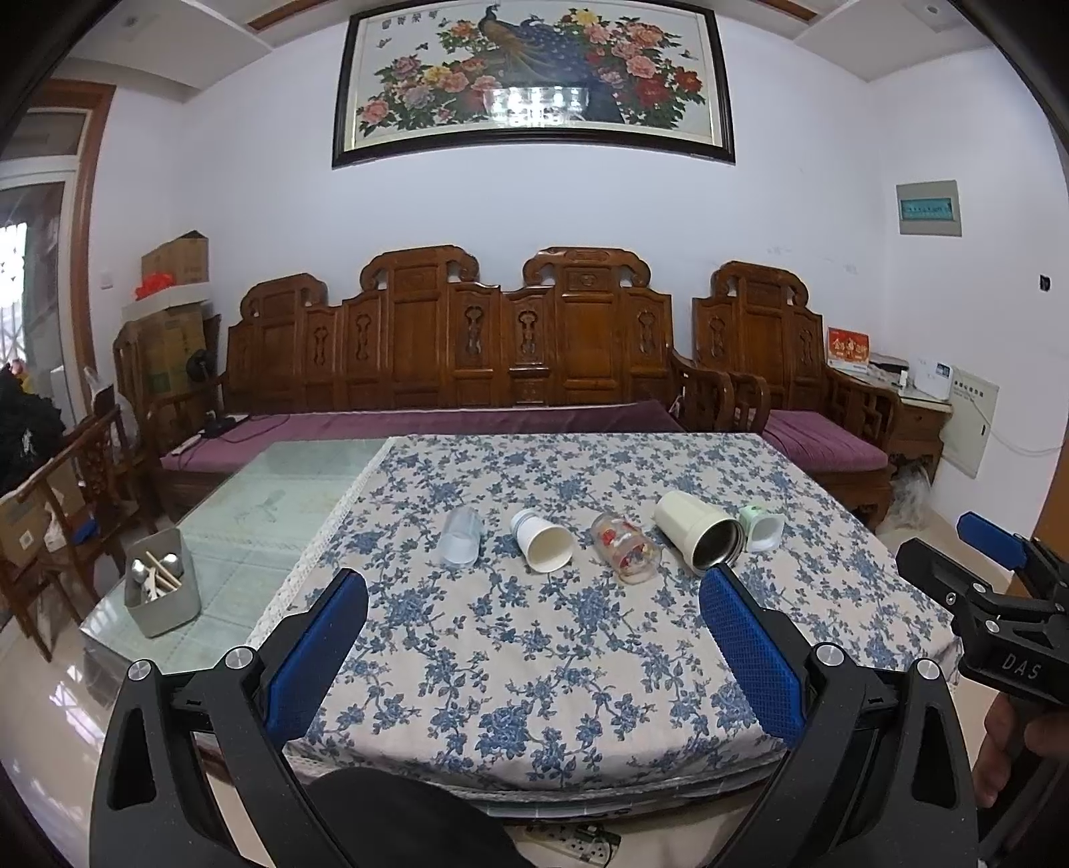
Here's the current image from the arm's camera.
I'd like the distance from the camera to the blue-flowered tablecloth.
39.7cm
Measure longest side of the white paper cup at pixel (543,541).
9.4cm
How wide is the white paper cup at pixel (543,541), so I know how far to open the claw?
6.6cm
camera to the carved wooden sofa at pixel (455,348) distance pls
163.2cm
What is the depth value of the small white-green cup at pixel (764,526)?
55.7cm
